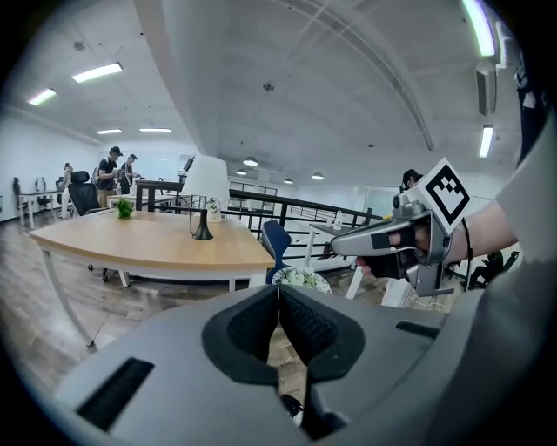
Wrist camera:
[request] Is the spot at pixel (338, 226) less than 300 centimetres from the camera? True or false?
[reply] True.
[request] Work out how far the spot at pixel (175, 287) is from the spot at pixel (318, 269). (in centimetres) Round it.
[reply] 188
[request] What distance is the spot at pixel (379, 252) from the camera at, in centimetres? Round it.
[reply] 14
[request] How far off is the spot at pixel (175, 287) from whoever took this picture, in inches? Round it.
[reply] 45
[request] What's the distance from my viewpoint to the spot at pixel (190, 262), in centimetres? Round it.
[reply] 37
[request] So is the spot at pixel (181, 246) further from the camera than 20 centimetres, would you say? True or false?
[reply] True.
